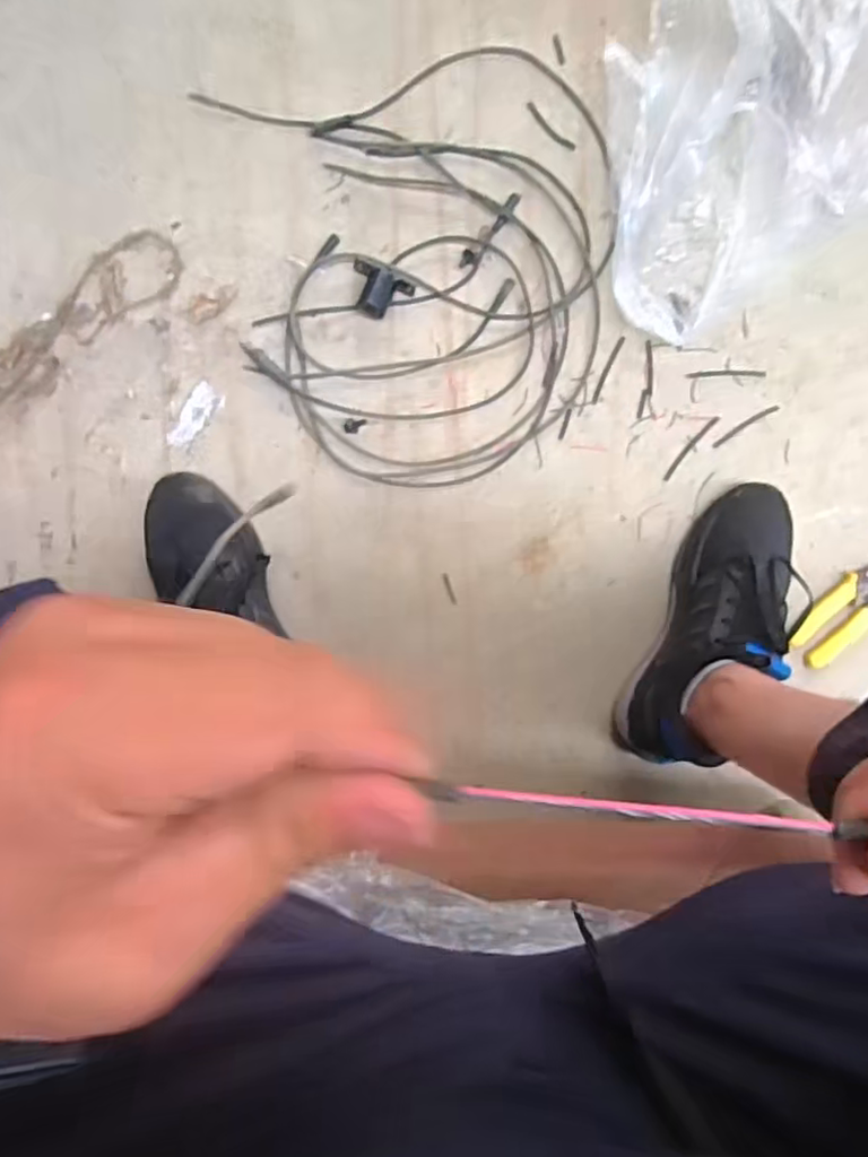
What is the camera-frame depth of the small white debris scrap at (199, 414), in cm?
67.7
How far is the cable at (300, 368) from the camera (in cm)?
66.0
